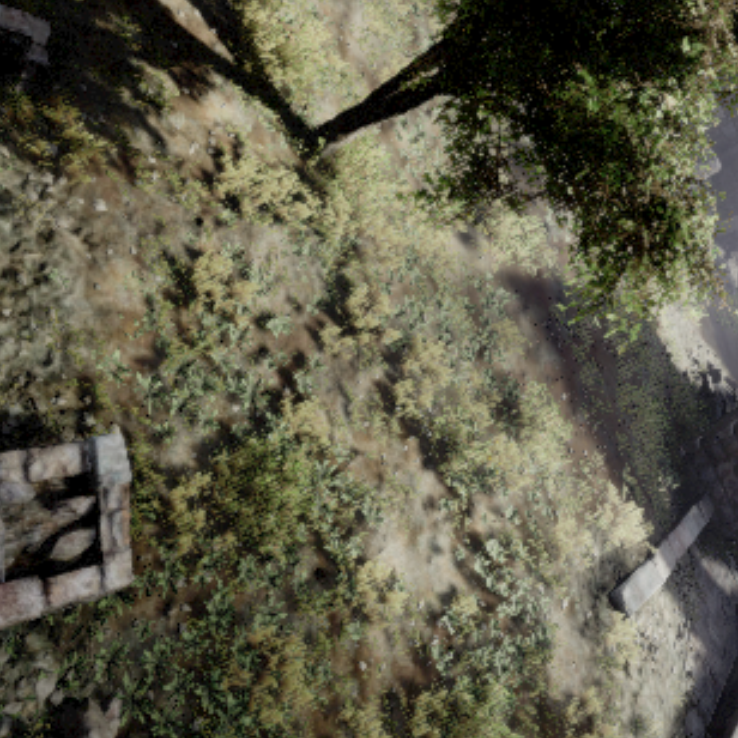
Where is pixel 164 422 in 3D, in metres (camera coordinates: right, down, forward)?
(-2.09, 0.51, 8.86)

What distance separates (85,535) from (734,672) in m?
13.9

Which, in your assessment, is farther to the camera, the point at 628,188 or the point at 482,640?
the point at 482,640

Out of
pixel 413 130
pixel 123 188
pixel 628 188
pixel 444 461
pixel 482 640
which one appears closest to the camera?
pixel 628 188

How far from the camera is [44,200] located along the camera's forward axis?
337 inches

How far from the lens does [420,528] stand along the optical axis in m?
11.2

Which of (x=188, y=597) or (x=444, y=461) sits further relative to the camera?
(x=444, y=461)

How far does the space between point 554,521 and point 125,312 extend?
25.1ft

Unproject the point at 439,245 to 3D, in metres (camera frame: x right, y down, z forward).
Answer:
(1.32, -2.23, 13.51)

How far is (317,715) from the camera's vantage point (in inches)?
362

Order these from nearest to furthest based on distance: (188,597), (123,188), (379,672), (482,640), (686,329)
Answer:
1. (188,597)
2. (123,188)
3. (379,672)
4. (482,640)
5. (686,329)

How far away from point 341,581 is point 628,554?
247 inches

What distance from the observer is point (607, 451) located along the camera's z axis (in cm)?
1444

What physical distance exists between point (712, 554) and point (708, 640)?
2794mm

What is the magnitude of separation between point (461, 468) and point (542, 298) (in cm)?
495

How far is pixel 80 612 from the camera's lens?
771 cm

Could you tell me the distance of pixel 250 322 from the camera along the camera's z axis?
10.2 metres

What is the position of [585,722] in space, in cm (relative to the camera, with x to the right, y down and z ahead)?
(326, 511, 1155)

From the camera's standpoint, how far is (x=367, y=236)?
12.6m

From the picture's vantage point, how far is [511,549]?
11979 millimetres

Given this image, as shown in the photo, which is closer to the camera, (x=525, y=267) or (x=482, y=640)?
(x=482, y=640)

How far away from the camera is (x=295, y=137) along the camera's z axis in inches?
463

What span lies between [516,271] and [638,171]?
937 centimetres
